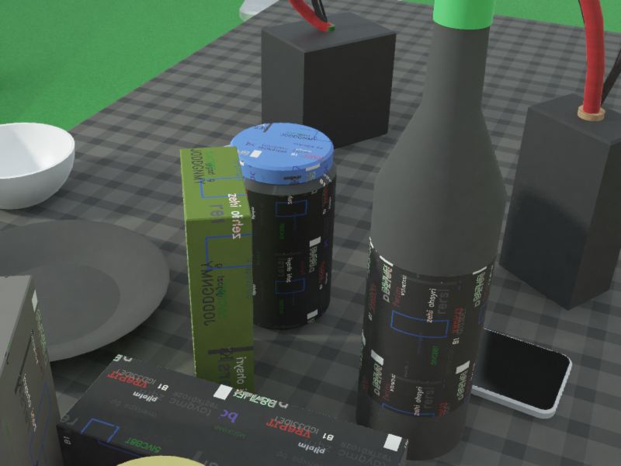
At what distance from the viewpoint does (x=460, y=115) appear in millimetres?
418

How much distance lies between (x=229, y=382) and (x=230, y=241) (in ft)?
0.365

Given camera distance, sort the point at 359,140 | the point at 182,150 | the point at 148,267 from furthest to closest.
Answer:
the point at 359,140
the point at 148,267
the point at 182,150

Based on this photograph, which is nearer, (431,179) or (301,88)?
(431,179)

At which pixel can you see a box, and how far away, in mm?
(219, 266), 475 mm

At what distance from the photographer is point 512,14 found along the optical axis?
146.17 inches

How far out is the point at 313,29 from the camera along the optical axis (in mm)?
879

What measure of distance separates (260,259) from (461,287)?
0.620 feet

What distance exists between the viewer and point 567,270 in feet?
2.144

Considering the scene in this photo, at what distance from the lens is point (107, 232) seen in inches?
28.10

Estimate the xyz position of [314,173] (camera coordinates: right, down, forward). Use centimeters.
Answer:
(0.3, -4.2, 56.8)

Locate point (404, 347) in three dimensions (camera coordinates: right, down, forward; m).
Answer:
(0.056, 0.069, 0.480)

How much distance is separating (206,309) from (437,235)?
0.152m

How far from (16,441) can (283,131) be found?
1.020ft

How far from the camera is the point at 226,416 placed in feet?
1.536

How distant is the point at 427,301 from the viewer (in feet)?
1.500

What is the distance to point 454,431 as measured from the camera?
1.727 ft

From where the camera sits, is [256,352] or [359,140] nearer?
[256,352]
